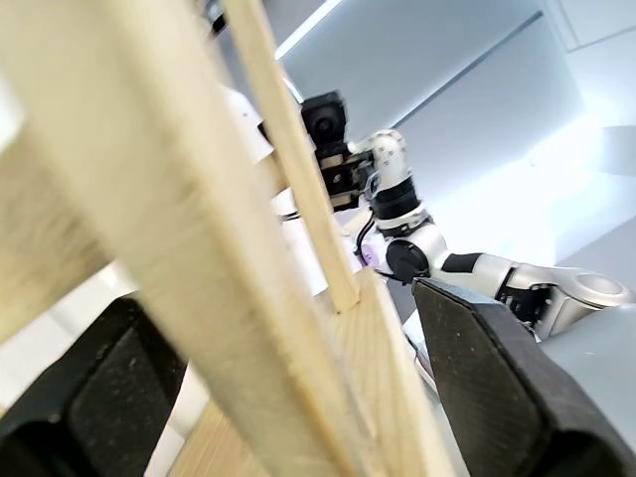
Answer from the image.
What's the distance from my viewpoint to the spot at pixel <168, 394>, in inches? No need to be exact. approx. 3 in
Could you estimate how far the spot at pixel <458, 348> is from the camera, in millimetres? approx. 74 mm
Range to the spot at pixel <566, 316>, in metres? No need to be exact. approx. 0.30 m
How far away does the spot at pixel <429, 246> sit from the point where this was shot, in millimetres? approx. 400 mm
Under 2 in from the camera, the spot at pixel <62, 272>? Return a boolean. false
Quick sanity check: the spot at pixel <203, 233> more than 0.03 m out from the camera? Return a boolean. true
